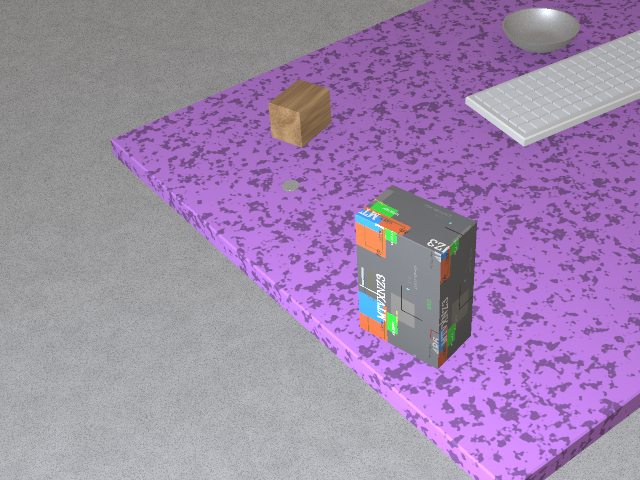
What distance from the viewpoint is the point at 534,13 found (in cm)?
159.1

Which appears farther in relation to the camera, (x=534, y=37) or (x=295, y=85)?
(x=534, y=37)

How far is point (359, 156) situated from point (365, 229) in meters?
0.362

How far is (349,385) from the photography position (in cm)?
227.9

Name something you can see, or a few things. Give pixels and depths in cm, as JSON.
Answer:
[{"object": "box", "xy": [415, 274], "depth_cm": 100.5}]

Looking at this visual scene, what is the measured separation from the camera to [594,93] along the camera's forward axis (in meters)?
1.421

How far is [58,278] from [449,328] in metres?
1.759

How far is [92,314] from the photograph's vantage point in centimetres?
250.3

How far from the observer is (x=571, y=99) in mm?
1413

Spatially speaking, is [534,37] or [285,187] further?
[534,37]

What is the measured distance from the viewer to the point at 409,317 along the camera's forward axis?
1050 mm

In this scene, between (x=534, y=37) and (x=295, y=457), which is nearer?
(x=534, y=37)

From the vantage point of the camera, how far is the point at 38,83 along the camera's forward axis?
11.046 ft

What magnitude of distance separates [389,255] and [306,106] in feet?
1.337

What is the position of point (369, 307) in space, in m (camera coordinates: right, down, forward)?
(0.053, 0.072, 1.087)

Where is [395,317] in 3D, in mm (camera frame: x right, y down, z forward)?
(79, 81, 1066)

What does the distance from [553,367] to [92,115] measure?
2.399 metres

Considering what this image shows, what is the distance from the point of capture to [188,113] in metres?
1.472
